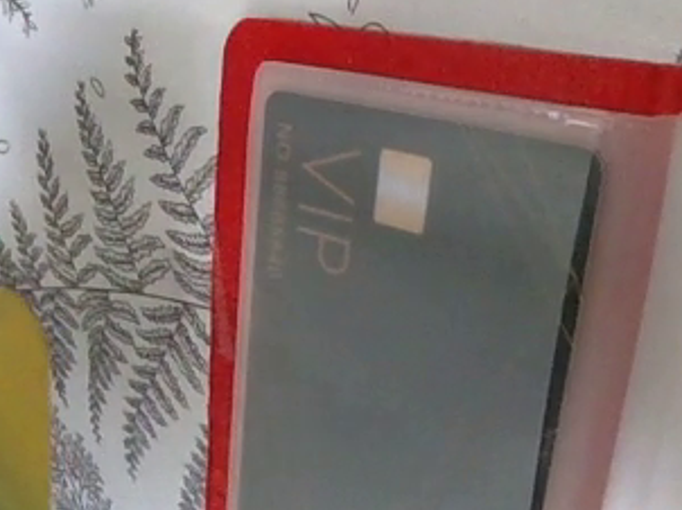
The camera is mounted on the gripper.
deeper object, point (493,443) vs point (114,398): Point (114,398).
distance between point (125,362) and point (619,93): 11.8 cm.
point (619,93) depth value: 10.9 cm.
